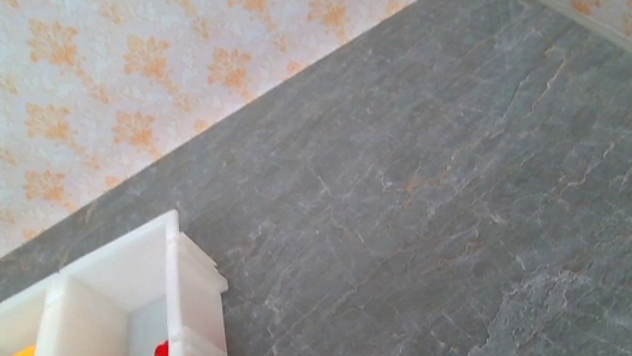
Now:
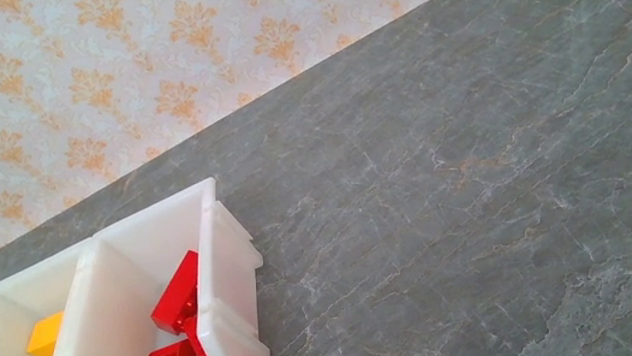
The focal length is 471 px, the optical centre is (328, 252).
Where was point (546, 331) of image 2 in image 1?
[487, 336]
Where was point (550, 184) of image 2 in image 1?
[486, 201]
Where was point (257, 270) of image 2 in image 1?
[223, 293]
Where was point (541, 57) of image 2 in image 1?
[474, 82]
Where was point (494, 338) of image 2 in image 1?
[442, 345]
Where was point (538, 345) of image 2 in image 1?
[481, 349]
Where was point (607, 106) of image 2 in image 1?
[532, 128]
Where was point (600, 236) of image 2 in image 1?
[529, 247]
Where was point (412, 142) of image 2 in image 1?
[362, 165]
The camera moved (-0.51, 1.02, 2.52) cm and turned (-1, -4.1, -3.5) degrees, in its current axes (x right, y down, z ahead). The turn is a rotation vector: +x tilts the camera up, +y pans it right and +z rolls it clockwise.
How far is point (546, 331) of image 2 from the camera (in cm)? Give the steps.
Same point in image 1: (487, 336)
Lens distortion: small
With the camera's turn undone = (487, 336) rotated by (1, 4.1, 3.5) degrees = (520, 340)
Shift in x = 520 - 546 = -26 px
Pixels from centre = 520 - 328 = 192 px
Depth = (focal length * move right - pixels from centre * move ahead) / shift = (471 * (-0.51) - 192 * 2.52) / (-26) = (-240.21 - 483.84) / (-26) = -724.05 / (-26) = 27.8 cm
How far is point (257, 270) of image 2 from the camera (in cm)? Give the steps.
Same point in image 1: (223, 293)
Lens distortion: small
With the camera's turn undone = (223, 293) rotated by (1, 4.1, 3.5) degrees = (256, 279)
Shift in y = 279 - 270 = 9 px, too small to triangulate
Depth by eye: about 39.9 cm
